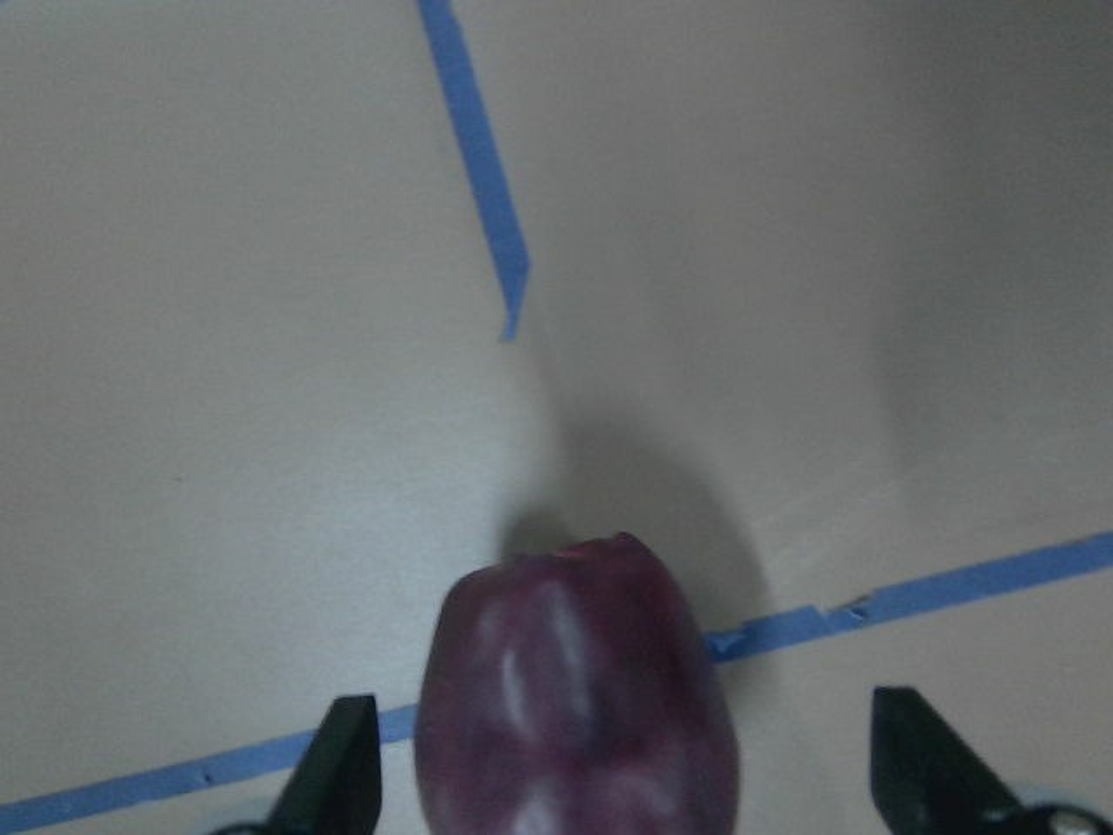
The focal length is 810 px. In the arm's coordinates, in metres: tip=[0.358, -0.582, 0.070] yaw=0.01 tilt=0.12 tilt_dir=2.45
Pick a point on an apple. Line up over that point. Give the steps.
Apple: at (574, 694)
Going straight down, the gripper lands at: (620, 687)
Gap right in the picture ≈ -0.009 m
Gap up in the picture ≈ -0.002 m
Picture right, in the arm's axes = (cos(yaw), sin(yaw)) = (cos(0.01), sin(0.01)) = (1.000, 0.010)
Picture up, in the arm's axes = (-sin(yaw), cos(yaw)) = (-0.010, 1.000)
Move = gap right × picture right + gap up × picture up = -0.009 × (1.000, 0.010) + (-0.002) × (-0.010, 1.000) = (-0.009, -0.002) m
Goal = tip + move = (0.358, -0.582) + (-0.009, -0.002) = (0.349, -0.584) m
Length of the move = √((-0.009)² + (-0.002)²) = 0.009 m
Lined up to begin with (within 0.02 m)? 0.009 < 0.02, so yes
